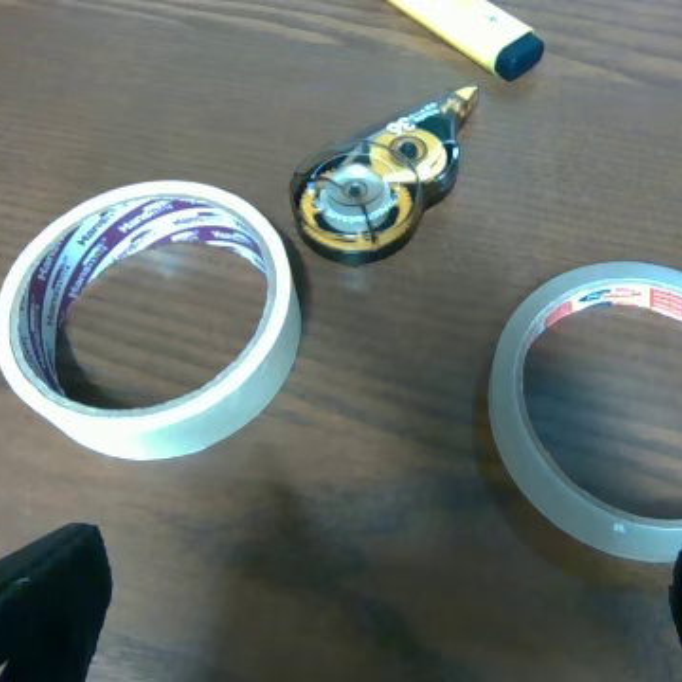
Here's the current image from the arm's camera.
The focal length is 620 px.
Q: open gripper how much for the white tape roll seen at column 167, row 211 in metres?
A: 0.088
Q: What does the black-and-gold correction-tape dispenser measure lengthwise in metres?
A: 0.067
